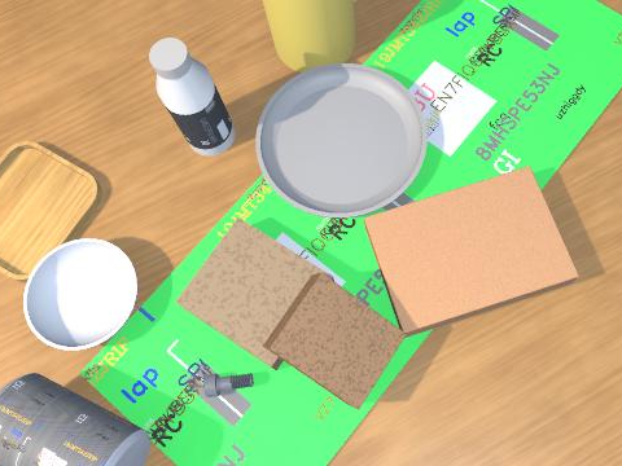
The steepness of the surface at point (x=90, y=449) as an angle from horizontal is 19 degrees.
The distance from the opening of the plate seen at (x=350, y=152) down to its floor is 0.5 inches.
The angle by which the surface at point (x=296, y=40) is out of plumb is 0 degrees.
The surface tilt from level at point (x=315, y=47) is 90 degrees.
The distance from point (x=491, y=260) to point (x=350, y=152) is 6.6 inches.
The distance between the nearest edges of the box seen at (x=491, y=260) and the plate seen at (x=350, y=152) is 0.2 inches.
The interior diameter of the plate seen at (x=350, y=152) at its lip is 5.9 inches.
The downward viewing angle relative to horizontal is 70 degrees.
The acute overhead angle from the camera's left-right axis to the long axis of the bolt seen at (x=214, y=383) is 7 degrees.
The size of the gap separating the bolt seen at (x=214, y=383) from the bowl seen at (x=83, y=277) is 3.2 inches.
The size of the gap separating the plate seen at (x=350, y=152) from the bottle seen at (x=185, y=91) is 1.0 inches.
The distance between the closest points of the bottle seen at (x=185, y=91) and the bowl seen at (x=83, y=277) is 4.6 inches.
